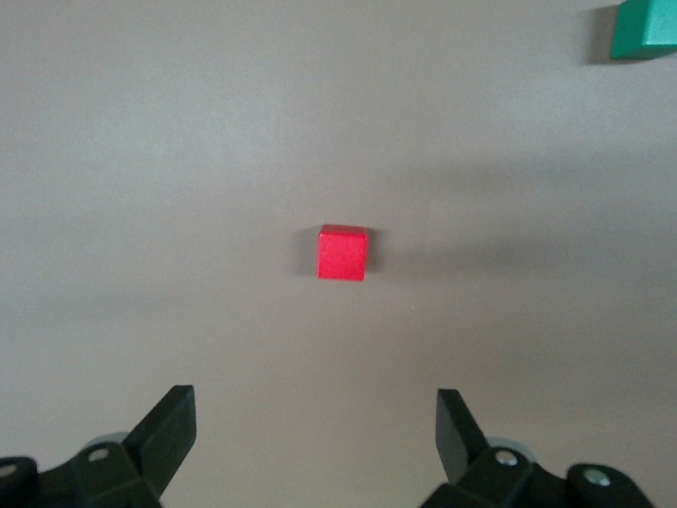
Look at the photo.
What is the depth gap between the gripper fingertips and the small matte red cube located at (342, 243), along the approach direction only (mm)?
265 millimeters

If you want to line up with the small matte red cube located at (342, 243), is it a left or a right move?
Right

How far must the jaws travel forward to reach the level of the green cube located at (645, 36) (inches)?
8.9 inches

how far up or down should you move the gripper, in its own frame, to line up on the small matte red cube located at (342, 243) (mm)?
Up: 54 millimeters

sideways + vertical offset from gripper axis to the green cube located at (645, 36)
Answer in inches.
Right: 11.2 inches, up: 9.6 inches

